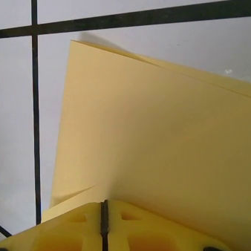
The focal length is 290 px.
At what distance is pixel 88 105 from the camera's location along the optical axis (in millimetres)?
97

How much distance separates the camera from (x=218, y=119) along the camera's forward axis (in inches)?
2.78

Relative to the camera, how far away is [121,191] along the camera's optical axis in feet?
0.305

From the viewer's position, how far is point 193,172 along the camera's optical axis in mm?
77

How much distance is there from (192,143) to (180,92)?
0.013 meters

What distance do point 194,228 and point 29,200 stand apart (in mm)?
79

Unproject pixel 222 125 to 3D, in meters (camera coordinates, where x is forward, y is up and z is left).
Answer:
(0.070, 0.000, -0.022)

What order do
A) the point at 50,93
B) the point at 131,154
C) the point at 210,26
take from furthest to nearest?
the point at 50,93 → the point at 131,154 → the point at 210,26

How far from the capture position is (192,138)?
7.6 centimetres

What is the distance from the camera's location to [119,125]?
0.090 m

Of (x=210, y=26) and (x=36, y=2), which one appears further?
(x=36, y=2)

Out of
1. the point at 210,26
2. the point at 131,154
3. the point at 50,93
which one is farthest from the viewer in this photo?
the point at 50,93

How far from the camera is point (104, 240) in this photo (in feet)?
0.241

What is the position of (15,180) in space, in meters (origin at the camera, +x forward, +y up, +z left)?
(0.135, -0.026, 0.052)

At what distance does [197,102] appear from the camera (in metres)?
0.073

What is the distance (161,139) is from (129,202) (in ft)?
0.079

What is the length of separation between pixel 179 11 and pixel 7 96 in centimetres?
8.9

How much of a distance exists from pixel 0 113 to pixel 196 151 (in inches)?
3.90

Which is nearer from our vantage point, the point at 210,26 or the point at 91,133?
the point at 210,26

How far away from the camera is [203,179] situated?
75 mm

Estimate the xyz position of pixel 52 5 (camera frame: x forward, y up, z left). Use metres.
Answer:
(0.101, 0.043, 0.026)

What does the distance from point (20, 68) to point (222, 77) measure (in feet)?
0.277

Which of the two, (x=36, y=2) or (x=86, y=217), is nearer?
(x=86, y=217)
